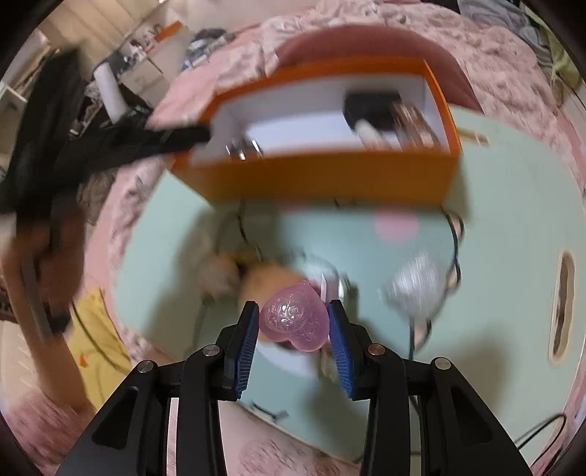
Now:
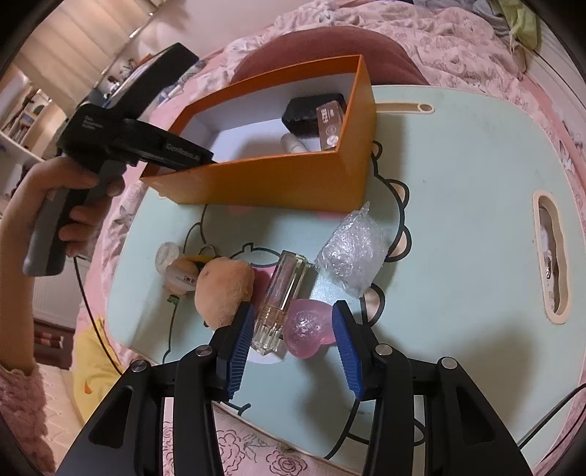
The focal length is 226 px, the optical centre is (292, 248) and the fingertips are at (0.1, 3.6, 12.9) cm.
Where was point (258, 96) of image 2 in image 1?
[312, 85]
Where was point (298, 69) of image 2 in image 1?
[363, 64]
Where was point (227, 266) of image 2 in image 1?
[275, 271]
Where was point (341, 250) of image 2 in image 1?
[410, 284]
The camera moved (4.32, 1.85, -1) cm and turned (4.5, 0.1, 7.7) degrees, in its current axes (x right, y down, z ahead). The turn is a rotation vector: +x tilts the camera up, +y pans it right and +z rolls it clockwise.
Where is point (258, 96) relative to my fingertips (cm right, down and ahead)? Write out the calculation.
In image 1: (312, 85)
Lens distortion: too large to triangulate
Estimated depth ~ 21.4 cm
Right of the camera ~ -4.0 cm
Down from the camera ~ -17.5 cm
Offset = (right, down, depth) - fingertips = (-4.0, -17.5, 21.4) - (0.1, 3.6, 12.9) = (-4.1, -21.1, 8.5) cm
Would closing now pinch that exact spot? no
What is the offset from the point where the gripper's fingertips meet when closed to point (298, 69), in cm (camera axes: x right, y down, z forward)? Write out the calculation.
In image 1: (363, 64)
Lens distortion: too large to triangulate
Estimated depth ~ 17.1 cm
Right of the camera ~ 0.6 cm
Down from the camera ~ -17.8 cm
Offset = (right, down, depth) - fingertips = (0.6, -17.8, 17.1) - (0.1, 3.6, 12.9) = (0.5, -21.4, 4.2) cm
Would closing now pinch that exact spot? no
